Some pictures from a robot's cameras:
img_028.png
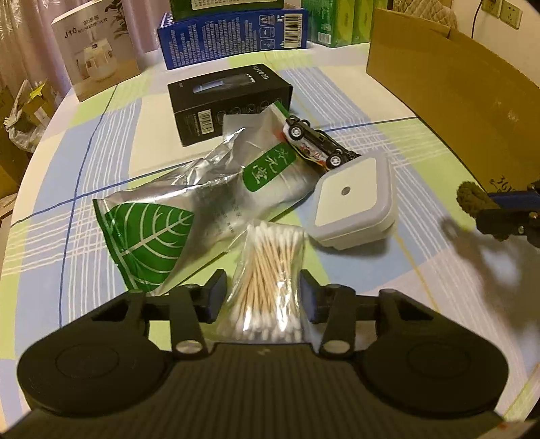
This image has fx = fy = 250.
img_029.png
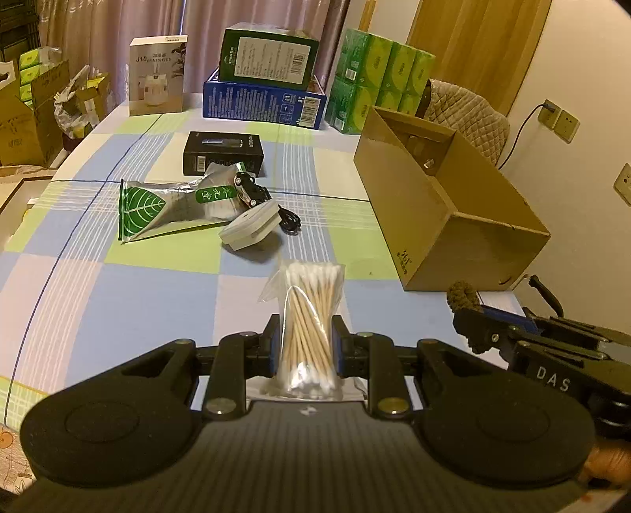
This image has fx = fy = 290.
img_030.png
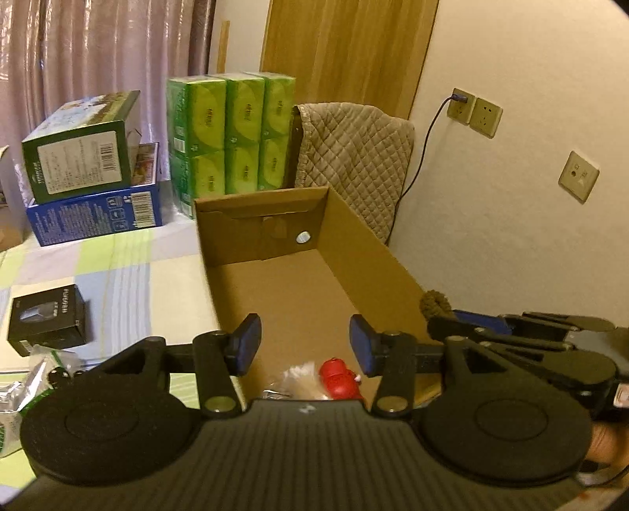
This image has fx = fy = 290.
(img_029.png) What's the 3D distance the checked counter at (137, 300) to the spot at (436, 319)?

roughly 0.36 m

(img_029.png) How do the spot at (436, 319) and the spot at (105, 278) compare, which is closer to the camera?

Should be the spot at (105, 278).

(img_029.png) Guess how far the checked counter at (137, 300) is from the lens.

Somewhere near 0.27 m.

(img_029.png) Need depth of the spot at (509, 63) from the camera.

I'd estimate 0.69 m.

